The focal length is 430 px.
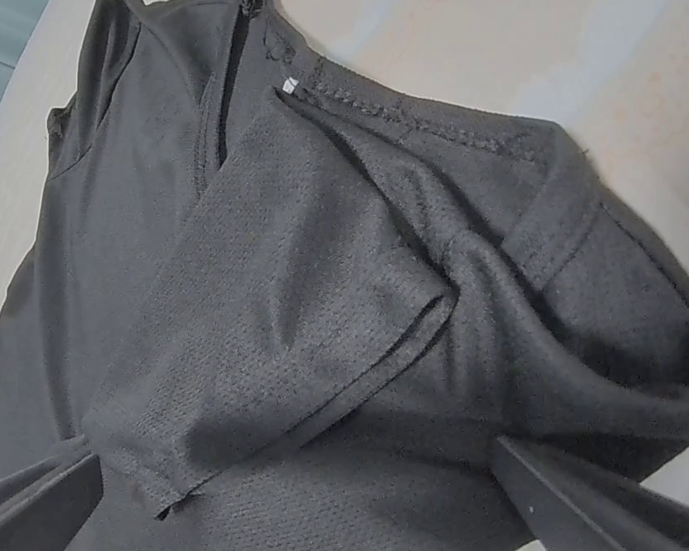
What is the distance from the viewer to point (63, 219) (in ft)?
0.876

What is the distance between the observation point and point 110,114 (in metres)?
0.247

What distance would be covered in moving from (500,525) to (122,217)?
0.710 ft

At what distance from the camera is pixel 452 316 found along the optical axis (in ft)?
0.320

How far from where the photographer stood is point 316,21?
0.484ft

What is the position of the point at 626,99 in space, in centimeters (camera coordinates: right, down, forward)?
(6.3, -3.7, 8.1)

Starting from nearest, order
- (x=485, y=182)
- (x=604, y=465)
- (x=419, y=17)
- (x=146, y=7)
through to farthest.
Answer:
(x=604, y=465) → (x=485, y=182) → (x=419, y=17) → (x=146, y=7)

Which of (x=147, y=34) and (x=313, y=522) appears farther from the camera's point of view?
(x=147, y=34)

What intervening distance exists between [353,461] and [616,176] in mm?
89

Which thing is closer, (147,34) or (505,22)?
(505,22)

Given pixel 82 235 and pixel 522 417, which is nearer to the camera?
pixel 522 417

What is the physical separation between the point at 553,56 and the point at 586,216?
0.136 feet

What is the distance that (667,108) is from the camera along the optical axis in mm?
76

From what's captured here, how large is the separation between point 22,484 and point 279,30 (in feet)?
0.569

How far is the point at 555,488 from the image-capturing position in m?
0.069

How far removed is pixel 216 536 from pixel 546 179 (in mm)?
142

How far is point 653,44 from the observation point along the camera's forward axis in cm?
7.8

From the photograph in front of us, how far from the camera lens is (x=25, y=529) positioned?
5.7 cm

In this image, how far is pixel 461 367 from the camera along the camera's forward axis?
0.309ft

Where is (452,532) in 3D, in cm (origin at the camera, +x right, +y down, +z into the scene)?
(2.5, 5.7, 8.8)

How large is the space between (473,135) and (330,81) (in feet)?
0.174

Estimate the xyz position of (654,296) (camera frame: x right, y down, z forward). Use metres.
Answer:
(0.059, 0.005, 0.073)

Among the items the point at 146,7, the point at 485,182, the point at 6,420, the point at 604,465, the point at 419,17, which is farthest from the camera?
the point at 6,420
